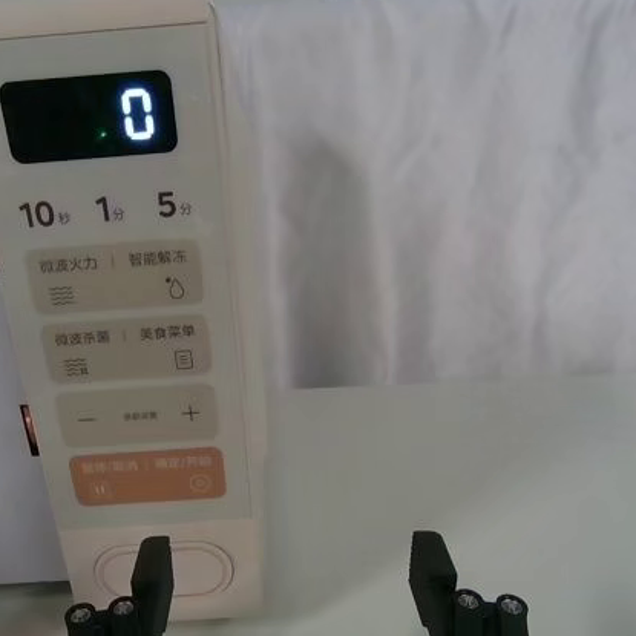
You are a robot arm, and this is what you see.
> How wide is the display, so I know how far to open the claw? Give it in millimeters. Just the number.
24
> What's the physical length of the display? Give it in millimeters. Just the number.
53
> In this picture, how far from the camera is the display? Give it in millimeters. Just the number.
187
